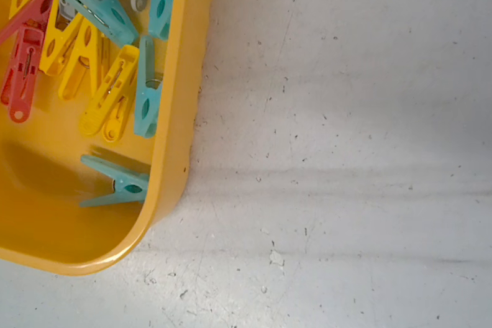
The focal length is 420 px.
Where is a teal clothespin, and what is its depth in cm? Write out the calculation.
Location: (143, 109)
Edges: (145, 138), (152, 39)
Span in pixels = sqrt((152 - 145)**2 + (138 - 39)**2) = 99 px
Actual span ~ 5.7 cm
Distance from the camera = focal length * actual span / span in pixels = 420 * 5.7 / 99 = 24.2 cm
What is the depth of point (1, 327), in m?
0.292
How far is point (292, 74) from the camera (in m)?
0.236
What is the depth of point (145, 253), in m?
0.261
